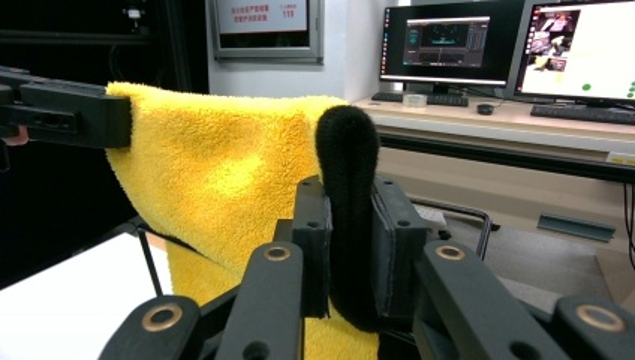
The spot at x=288, y=131 is at a depth of 5.2 inches.
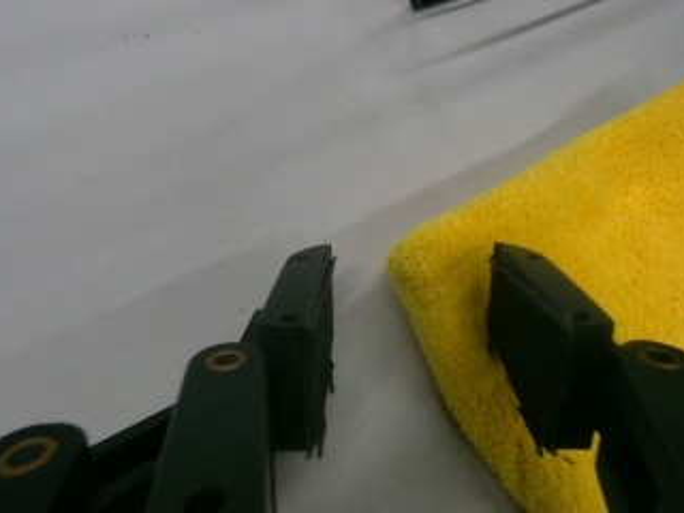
The spot at x=193, y=231 is at a depth of 4.8 inches.
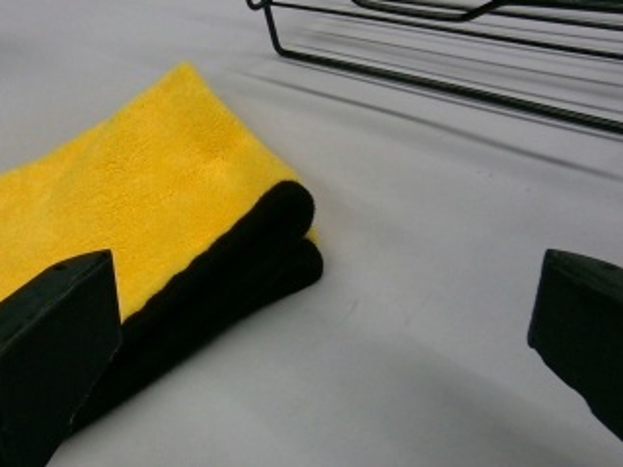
The spot at x=69, y=47 is at a depth of 13.1 inches.
